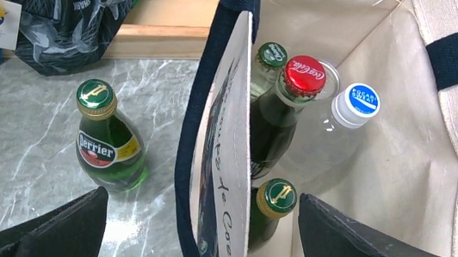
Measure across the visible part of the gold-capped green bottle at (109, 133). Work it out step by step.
True size ≈ 5.5 cm
Edges: (77, 150), (131, 123)
Size in the image = √((131 − 77)² + (150 − 123)²) = 60 px
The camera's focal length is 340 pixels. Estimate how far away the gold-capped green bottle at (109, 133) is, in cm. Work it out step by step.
Depth = focal length × true size / size in the image = 340 × 5.5 / 60 = 31.2 cm
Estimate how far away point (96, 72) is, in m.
0.451
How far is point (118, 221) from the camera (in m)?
0.395
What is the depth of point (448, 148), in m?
0.241
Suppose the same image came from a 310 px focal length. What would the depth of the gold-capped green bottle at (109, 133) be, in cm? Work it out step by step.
Depth = focal length × true size / size in the image = 310 × 5.5 / 60 = 28.4 cm
